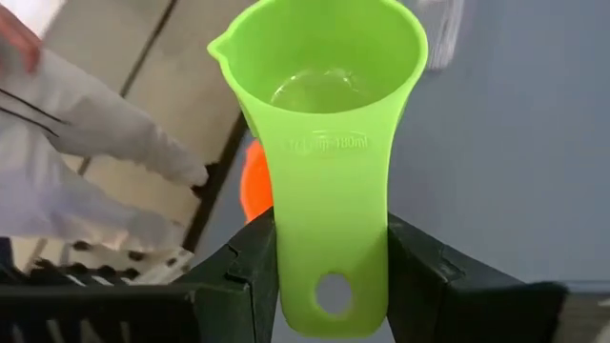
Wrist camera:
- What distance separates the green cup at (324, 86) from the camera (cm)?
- Somewhere near 12.9 cm.
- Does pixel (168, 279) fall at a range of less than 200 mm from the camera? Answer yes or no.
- no
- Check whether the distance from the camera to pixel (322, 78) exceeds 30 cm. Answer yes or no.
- no
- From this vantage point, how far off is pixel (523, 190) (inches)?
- The depth is 8.3 in.
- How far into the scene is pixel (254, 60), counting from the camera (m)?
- Maybe 0.116 m.
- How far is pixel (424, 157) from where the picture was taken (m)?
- 0.246 m, roughly.
